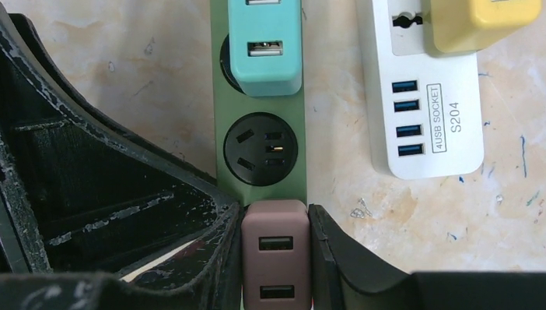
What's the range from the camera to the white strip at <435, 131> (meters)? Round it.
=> 0.16 m
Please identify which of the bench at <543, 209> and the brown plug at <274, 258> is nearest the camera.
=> the brown plug
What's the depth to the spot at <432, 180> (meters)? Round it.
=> 0.19 m
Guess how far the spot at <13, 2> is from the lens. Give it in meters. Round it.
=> 0.20 m
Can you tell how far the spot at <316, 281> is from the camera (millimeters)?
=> 114 mm
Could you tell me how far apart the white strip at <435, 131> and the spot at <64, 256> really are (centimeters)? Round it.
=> 16 cm
